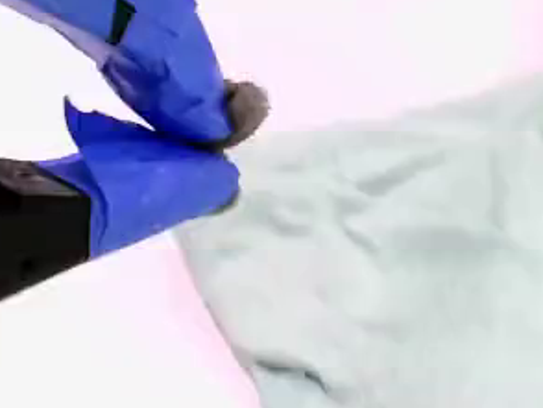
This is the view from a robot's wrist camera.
the spot at pixel 440,157 distance to camera: 0.207 m
the spot at pixel 375,392 distance to camera: 0.181 m
depth of the spot at pixel 305,257: 0.210 m
Distance (the spot at pixel 340,294, the spot at pixel 305,257): 0.017 m
